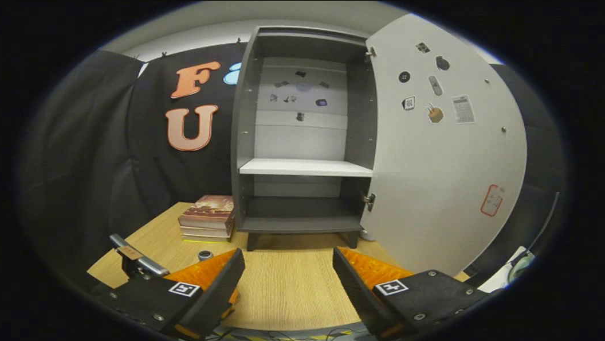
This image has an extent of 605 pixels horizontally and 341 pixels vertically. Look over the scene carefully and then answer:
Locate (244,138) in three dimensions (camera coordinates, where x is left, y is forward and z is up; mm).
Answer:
(167, 482, 109)

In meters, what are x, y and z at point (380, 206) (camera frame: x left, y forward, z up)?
(-0.216, 0.428, -0.103)

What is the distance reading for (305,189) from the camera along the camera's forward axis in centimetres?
78.2

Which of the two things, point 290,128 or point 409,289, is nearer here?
point 409,289

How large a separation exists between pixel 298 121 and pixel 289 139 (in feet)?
0.312

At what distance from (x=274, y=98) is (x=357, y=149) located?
0.422 m

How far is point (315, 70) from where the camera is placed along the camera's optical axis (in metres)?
0.672

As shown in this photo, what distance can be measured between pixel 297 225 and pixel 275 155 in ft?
1.248

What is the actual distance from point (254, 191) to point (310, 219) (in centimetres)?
32.7

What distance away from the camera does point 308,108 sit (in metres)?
0.719

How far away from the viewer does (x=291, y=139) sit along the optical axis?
2.445ft

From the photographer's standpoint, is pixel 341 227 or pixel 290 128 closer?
pixel 341 227

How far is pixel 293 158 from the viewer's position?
765 millimetres

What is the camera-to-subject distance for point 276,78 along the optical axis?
2.185ft

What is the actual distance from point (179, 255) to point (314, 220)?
473mm

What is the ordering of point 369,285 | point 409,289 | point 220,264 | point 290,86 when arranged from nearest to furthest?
point 409,289
point 369,285
point 220,264
point 290,86

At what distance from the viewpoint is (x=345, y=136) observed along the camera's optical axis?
0.763 m

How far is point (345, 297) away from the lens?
1.019ft

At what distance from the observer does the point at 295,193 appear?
2.565ft

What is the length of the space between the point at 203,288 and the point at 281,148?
0.712 m

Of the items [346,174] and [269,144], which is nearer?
[346,174]

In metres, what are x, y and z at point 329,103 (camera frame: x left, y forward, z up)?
(-0.128, 0.722, 0.346)

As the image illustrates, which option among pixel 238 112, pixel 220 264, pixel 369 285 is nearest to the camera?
pixel 369 285
